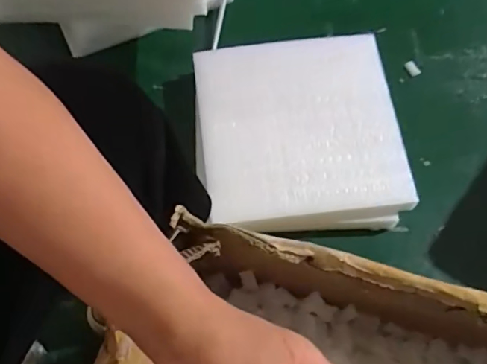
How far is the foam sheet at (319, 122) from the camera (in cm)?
81.1
